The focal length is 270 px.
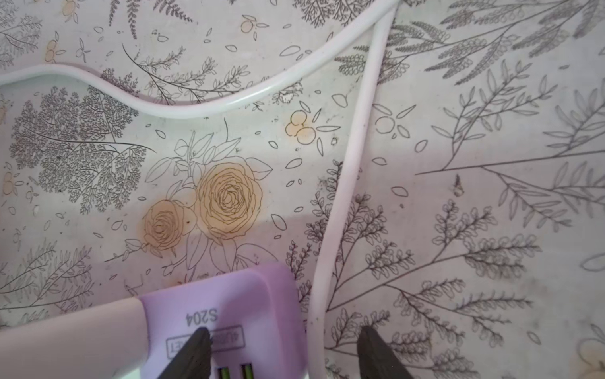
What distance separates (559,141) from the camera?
11.0 centimetres

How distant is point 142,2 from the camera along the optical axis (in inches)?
6.83

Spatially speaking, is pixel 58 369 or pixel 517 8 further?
pixel 517 8

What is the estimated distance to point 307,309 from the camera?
12.2cm

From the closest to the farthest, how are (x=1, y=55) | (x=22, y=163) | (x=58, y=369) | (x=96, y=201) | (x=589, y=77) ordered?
(x=58, y=369), (x=589, y=77), (x=96, y=201), (x=22, y=163), (x=1, y=55)

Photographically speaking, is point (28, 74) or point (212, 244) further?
point (28, 74)

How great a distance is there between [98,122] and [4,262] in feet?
0.370

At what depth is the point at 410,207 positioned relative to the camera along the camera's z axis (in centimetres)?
11.8

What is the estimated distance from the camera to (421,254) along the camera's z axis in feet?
0.376

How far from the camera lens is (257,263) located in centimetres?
13.0

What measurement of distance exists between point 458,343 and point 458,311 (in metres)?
0.011

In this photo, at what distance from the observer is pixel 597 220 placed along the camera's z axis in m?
0.103

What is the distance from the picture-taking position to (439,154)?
11.9cm

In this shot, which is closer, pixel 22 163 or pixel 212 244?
pixel 212 244

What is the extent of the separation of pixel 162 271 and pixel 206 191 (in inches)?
1.86

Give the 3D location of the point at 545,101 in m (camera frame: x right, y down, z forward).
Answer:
(0.096, -0.033, 0.113)

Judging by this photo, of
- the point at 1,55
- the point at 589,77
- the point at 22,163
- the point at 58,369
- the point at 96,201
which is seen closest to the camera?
the point at 58,369

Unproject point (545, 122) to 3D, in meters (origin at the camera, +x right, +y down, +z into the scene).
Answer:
(0.095, -0.025, 0.112)

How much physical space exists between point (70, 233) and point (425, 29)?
0.227 m

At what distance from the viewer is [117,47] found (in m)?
0.173

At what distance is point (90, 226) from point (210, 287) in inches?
4.63

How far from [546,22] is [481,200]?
0.243 ft

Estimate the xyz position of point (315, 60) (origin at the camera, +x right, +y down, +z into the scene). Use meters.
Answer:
(0.006, -0.062, 0.138)
